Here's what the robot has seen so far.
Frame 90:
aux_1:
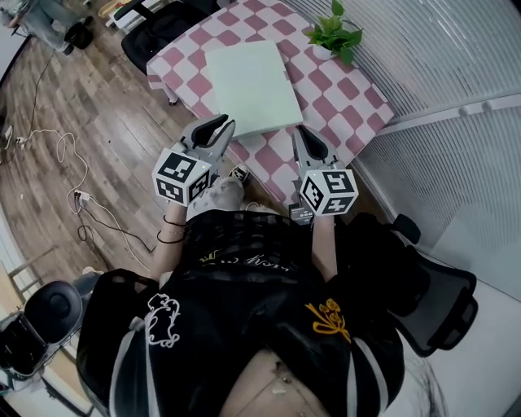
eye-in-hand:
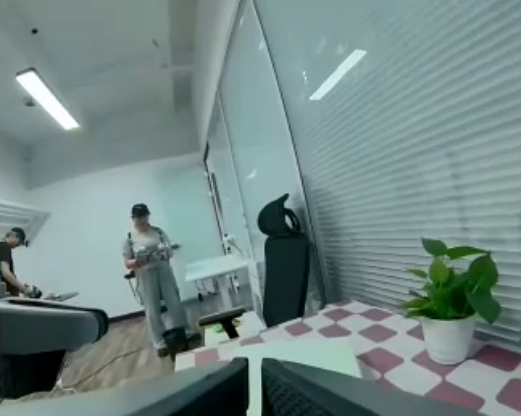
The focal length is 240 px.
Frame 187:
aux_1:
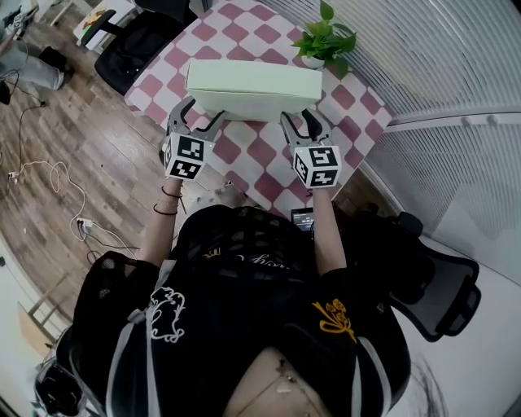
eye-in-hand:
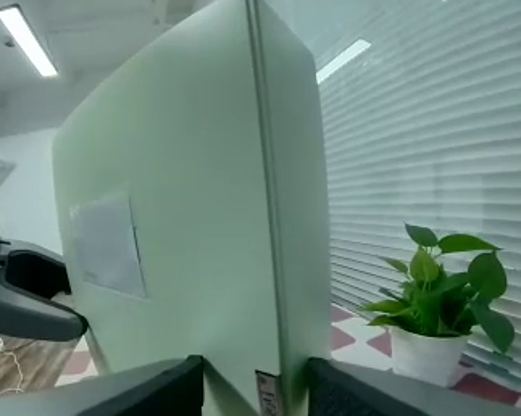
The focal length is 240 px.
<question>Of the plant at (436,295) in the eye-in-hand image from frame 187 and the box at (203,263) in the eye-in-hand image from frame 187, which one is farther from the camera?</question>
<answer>The plant</answer>
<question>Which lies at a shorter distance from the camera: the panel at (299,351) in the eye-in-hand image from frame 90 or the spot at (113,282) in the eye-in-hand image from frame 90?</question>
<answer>The panel at (299,351) in the eye-in-hand image from frame 90</answer>
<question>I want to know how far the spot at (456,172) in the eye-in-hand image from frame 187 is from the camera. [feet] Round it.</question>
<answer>Around 1 foot</answer>
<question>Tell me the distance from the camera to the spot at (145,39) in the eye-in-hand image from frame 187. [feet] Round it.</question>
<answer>Around 10 feet</answer>
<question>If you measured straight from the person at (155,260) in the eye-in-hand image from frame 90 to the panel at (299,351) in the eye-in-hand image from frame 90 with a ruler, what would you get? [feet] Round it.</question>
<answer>Around 7 feet</answer>
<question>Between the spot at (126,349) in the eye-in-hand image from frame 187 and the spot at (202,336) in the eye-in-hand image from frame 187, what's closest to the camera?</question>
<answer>The spot at (202,336) in the eye-in-hand image from frame 187</answer>
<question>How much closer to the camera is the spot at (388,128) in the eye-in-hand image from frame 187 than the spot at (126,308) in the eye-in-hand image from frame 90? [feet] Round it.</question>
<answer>10 feet</answer>
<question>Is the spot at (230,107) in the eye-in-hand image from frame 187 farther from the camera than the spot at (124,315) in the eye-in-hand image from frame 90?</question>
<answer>No</answer>
